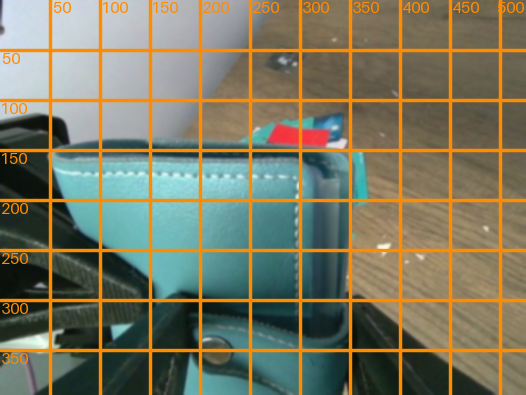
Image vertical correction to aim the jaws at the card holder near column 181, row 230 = Up
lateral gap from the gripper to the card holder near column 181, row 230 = Left by 2.2 centimetres
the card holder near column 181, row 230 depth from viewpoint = 8.1 centimetres
